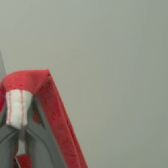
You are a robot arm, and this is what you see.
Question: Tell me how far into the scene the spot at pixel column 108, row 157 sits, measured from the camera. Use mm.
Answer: 404

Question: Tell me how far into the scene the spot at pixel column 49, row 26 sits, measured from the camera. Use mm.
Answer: 358

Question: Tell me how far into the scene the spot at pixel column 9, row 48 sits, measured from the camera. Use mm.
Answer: 354

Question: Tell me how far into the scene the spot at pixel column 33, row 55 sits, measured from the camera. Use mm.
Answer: 361

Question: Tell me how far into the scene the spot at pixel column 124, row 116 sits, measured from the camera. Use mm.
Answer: 395

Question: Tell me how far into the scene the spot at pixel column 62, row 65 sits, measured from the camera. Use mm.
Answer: 369

